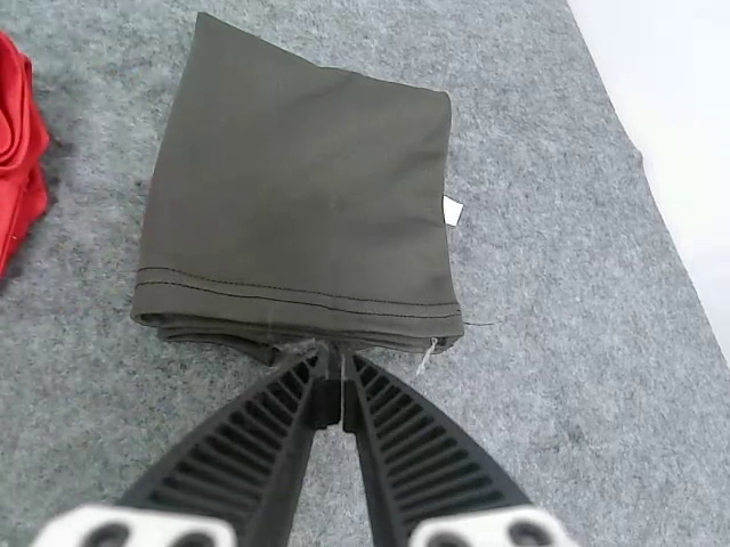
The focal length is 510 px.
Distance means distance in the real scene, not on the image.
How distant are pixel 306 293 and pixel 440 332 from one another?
69mm

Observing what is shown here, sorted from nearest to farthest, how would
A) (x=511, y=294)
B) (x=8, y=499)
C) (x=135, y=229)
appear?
(x=8, y=499) → (x=135, y=229) → (x=511, y=294)

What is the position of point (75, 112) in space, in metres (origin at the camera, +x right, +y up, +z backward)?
(-0.138, 0.074, -0.236)

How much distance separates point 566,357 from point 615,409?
0.049m

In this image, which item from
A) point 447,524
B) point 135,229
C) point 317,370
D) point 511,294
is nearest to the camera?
point 447,524

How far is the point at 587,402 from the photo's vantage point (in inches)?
13.04

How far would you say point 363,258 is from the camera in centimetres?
25.3

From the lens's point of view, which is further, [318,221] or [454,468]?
[318,221]

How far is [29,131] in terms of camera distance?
194 mm

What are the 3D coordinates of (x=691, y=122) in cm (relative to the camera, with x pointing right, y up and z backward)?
(25.4, 12.3, -41.7)

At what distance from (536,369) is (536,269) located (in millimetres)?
71

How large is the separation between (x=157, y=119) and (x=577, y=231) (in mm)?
293

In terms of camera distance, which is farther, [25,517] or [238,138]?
[238,138]

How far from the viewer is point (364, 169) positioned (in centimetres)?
27.5

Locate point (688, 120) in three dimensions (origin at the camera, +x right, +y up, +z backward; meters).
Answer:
(0.253, 0.125, -0.419)

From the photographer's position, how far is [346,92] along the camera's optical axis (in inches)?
11.33

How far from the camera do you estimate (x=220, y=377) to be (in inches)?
8.94

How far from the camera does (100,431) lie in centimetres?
19.9

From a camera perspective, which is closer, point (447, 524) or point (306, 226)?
point (447, 524)

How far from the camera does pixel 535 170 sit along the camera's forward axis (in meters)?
0.386

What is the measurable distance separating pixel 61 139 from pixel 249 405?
0.189 meters

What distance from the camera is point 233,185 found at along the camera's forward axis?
9.28 inches
